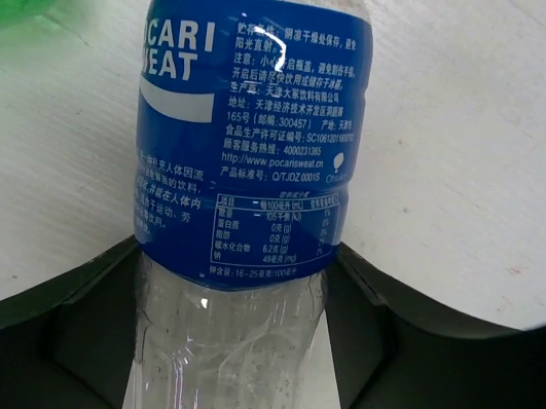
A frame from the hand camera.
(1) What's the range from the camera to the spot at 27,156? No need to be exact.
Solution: The camera is 155 mm from the spot at 27,156.
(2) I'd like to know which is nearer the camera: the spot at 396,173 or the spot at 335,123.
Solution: Pretty sure it's the spot at 335,123.
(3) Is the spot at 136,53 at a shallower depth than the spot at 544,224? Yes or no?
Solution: yes
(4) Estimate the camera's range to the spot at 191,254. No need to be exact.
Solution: Looks like 105 mm.
